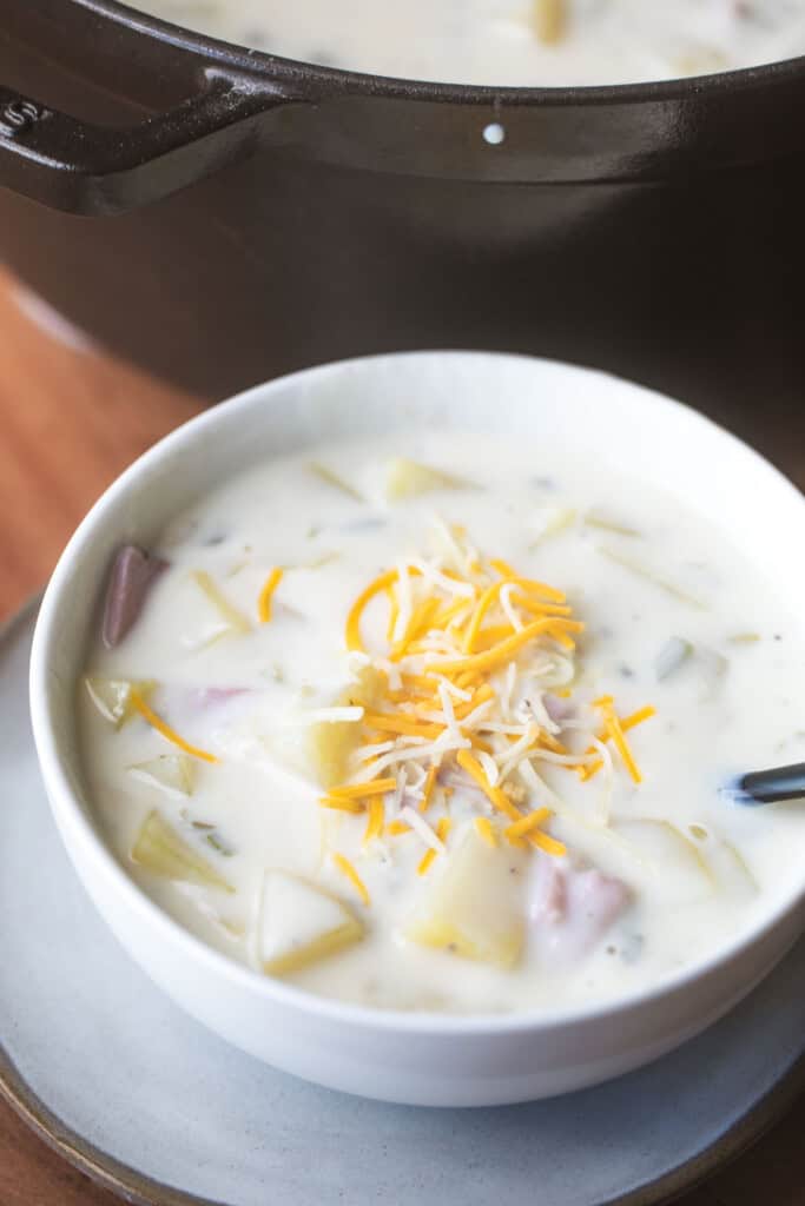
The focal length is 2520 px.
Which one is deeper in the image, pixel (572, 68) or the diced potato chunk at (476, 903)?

Pixel (572, 68)

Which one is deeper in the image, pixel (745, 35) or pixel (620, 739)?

Pixel (745, 35)

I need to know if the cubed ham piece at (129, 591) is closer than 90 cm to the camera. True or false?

True

